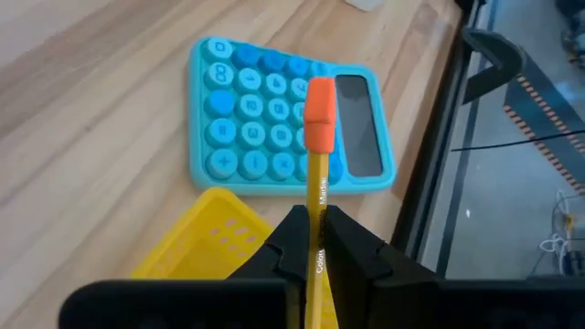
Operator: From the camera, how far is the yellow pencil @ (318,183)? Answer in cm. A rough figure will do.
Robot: 10cm
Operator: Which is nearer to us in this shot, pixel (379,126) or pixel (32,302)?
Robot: pixel (32,302)
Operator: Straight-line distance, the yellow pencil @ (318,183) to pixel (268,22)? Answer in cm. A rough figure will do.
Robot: 21cm
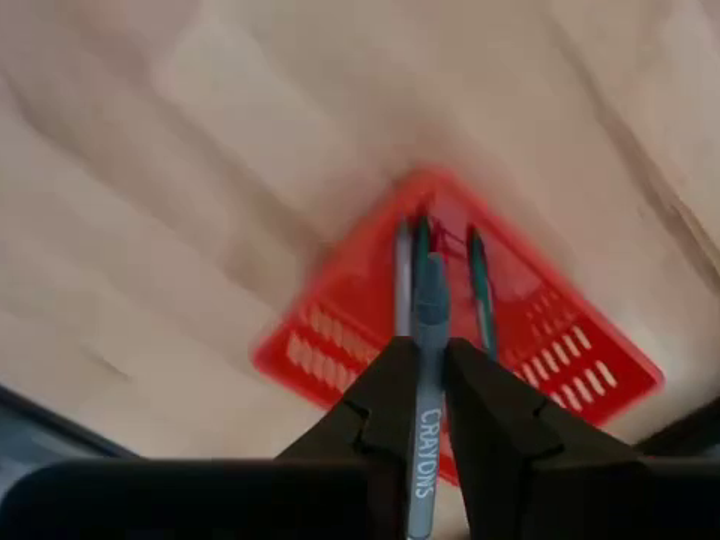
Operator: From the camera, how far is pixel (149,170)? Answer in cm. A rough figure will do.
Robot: 22cm
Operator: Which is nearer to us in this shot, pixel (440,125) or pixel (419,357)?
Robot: pixel (419,357)
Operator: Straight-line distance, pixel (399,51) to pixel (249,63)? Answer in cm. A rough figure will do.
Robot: 6cm
